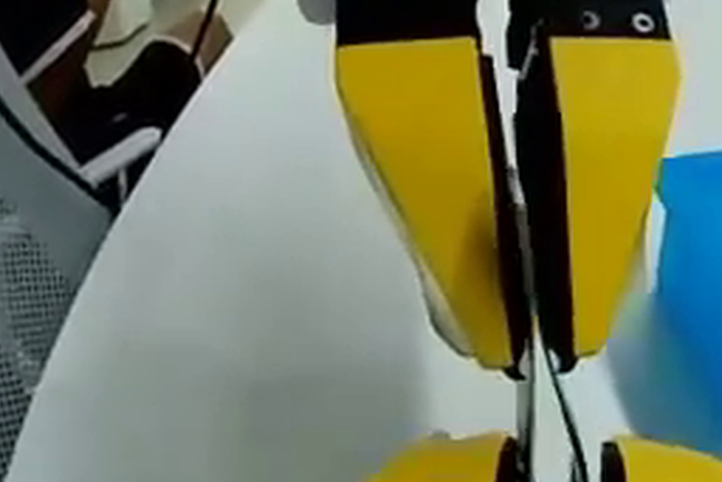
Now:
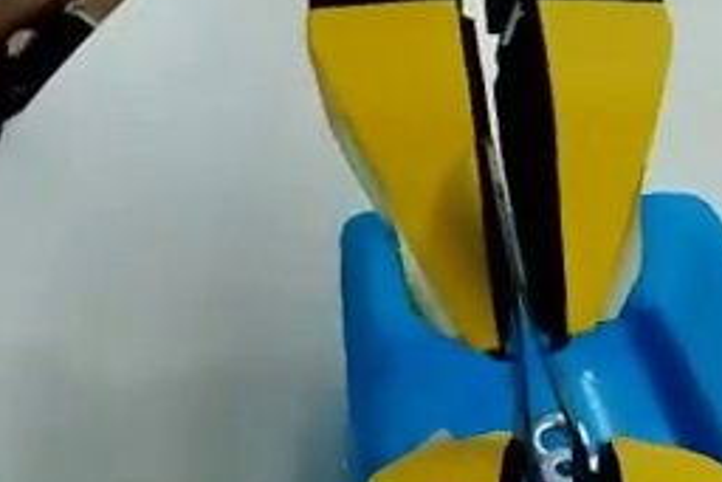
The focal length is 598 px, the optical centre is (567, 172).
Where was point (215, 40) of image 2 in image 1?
hidden
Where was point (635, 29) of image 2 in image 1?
moved
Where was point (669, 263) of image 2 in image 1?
out of view
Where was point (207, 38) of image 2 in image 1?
hidden
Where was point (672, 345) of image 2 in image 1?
out of view
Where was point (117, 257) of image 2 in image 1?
[356, 237]
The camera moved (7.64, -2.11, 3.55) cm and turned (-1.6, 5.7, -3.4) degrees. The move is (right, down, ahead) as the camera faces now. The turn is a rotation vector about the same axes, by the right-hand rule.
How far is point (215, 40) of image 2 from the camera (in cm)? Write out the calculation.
Match in image 1: hidden, so can't triangulate
Depth by eye ≈ 38.2 cm
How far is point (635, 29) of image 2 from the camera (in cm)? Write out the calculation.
Match in image 1: it moved, so can't triangulate
Depth by eye ≈ 8.8 cm
